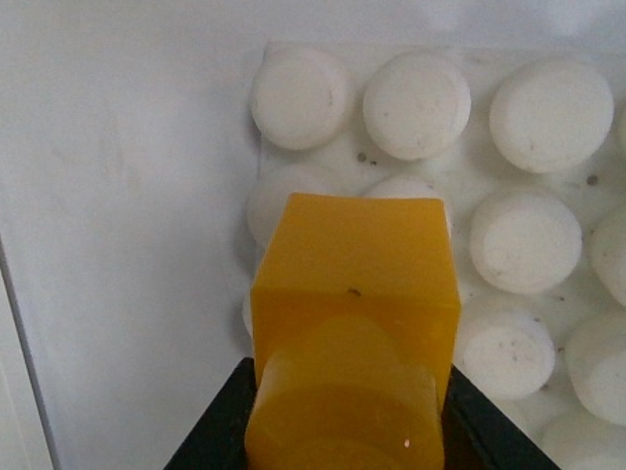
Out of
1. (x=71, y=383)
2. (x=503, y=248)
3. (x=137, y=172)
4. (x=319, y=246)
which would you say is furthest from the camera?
(x=71, y=383)

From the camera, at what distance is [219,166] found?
0.614 feet

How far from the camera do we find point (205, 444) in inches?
2.88

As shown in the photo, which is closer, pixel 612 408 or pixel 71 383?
pixel 612 408

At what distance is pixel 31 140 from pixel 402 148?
148 millimetres

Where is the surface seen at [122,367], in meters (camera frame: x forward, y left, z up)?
(0.223, 0.079, -0.055)

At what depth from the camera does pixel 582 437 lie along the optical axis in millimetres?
158

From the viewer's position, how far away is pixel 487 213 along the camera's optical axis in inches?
5.91

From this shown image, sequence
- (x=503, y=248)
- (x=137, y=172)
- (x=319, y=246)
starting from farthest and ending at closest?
(x=137, y=172)
(x=503, y=248)
(x=319, y=246)

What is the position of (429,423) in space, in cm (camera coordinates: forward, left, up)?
(7.0, -1.5, -2.4)

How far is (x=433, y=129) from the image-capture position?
143 mm

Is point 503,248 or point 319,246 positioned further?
point 503,248

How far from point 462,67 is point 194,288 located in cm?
11.6

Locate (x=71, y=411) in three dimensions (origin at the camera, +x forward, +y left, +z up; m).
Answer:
(0.241, 0.110, -0.080)

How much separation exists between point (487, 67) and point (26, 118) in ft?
0.542

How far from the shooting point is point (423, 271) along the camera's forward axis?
87 millimetres

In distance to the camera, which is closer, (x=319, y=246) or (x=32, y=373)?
(x=319, y=246)

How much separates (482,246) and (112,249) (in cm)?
13.7

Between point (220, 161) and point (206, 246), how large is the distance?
0.031m

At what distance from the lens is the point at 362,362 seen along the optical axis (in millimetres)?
73

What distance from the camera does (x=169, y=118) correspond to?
0.617 ft

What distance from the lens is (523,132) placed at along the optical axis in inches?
5.49

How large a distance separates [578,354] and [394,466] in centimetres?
10.6
